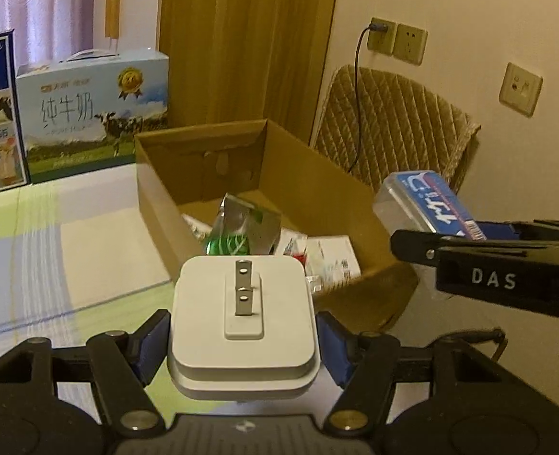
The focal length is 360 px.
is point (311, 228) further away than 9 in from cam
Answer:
yes
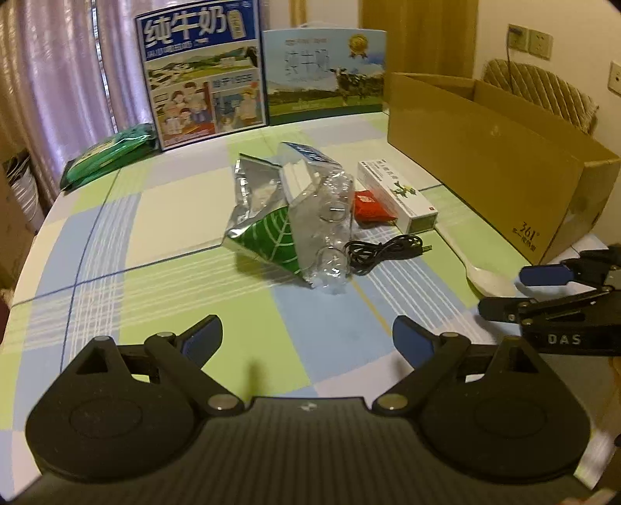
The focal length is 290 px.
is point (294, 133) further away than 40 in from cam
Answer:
no
